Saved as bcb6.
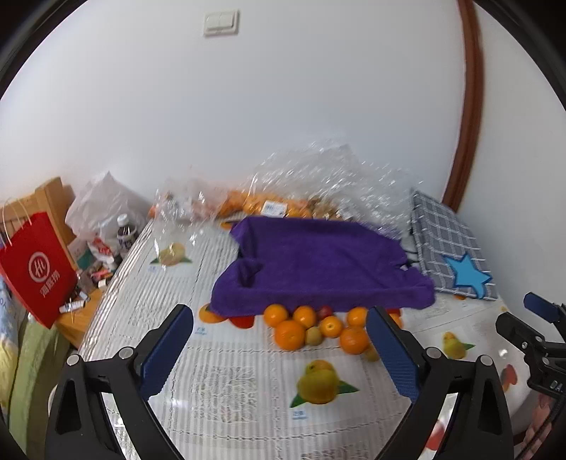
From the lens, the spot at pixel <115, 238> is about 0.461 m away.
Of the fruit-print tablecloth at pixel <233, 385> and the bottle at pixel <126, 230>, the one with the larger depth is the bottle.
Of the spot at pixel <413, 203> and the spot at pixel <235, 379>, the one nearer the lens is the spot at pixel <235, 379>.
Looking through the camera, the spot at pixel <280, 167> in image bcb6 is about 0.530 m away.
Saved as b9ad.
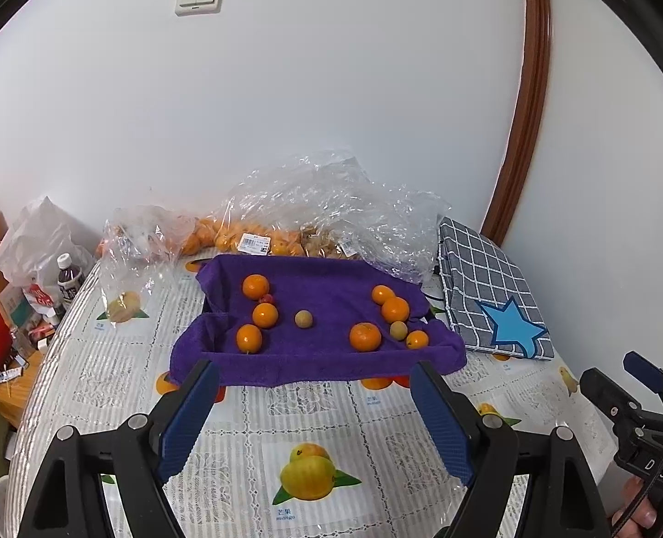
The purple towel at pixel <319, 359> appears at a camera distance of 0.304 m.
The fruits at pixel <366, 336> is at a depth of 0.352 m.
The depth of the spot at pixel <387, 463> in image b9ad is 0.240 m.
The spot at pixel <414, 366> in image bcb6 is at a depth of 0.060 m.
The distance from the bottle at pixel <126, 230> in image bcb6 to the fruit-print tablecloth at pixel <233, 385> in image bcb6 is 0.446 m.
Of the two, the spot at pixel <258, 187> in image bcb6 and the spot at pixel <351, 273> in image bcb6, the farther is the spot at pixel <258, 187> in image bcb6.
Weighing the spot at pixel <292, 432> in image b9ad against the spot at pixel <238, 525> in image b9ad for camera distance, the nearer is the spot at pixel <238, 525> in image b9ad.
